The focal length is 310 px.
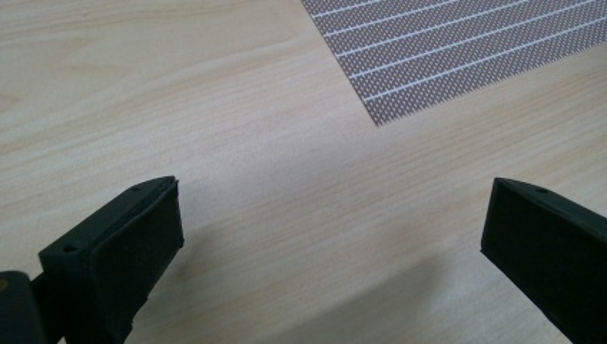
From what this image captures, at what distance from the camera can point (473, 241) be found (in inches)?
4.38

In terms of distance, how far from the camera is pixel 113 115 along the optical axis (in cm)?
12.1

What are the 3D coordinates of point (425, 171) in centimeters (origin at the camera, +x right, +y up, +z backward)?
(4.8, 0.0, -12.1)

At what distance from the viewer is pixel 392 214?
4.45 inches

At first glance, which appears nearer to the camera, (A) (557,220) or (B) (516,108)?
(A) (557,220)

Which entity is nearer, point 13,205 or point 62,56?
point 13,205

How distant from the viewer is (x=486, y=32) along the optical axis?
0.504 feet

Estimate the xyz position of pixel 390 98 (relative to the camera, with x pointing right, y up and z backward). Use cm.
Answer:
(3.7, 3.2, -13.3)

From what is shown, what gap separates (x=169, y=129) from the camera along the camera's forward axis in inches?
4.73

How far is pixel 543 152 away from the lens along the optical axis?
12.9 centimetres

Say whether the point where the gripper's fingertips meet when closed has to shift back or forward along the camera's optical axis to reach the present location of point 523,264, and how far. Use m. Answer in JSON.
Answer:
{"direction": "back", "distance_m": 0.037}

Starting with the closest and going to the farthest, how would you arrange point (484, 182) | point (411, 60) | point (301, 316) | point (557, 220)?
point (557, 220) → point (301, 316) → point (484, 182) → point (411, 60)

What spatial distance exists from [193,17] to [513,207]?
0.147m

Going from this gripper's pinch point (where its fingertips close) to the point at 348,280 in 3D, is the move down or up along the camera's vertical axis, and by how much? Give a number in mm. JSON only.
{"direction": "down", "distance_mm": 28}

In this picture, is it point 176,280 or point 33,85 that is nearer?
point 176,280

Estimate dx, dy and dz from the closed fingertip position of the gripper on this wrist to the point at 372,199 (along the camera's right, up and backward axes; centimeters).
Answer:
(1.6, -0.3, -0.1)

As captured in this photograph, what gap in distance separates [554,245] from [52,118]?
165 millimetres

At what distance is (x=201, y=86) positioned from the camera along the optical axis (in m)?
0.129

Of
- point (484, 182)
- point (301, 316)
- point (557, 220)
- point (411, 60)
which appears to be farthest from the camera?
point (411, 60)

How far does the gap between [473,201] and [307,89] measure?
0.079 metres

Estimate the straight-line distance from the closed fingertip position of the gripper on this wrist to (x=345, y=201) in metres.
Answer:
0.007

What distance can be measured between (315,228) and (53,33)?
141 millimetres

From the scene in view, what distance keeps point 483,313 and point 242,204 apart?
0.291 feet

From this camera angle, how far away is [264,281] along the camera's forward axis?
101 millimetres

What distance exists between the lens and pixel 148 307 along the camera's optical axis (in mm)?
95

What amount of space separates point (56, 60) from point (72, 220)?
2.84 inches

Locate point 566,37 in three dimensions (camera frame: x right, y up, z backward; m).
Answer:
(0.133, 0.068, -0.157)
